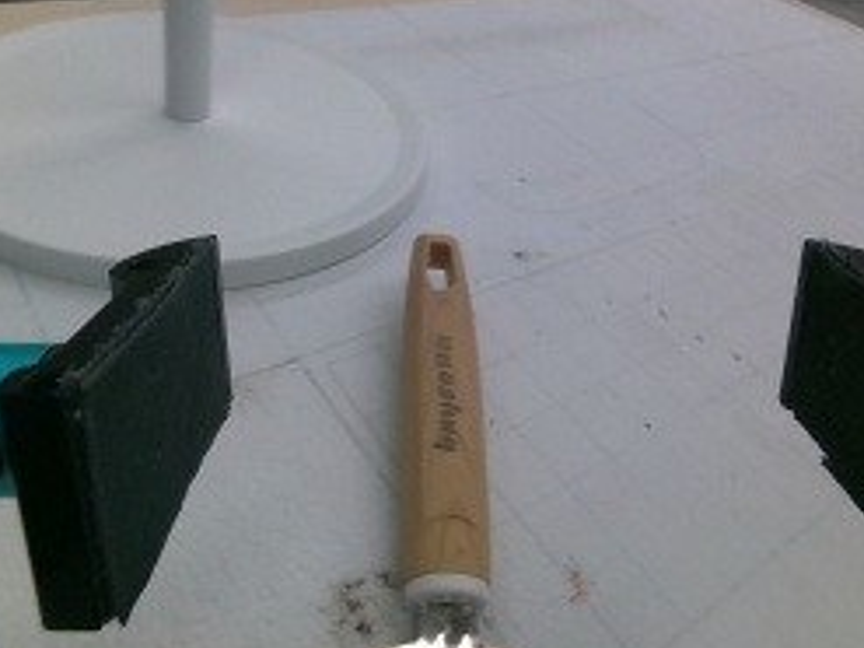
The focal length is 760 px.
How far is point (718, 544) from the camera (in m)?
0.208
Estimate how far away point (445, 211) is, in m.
0.317
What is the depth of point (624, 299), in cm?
28.9
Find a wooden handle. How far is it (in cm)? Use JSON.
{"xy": [445, 502], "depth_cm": 18.2}
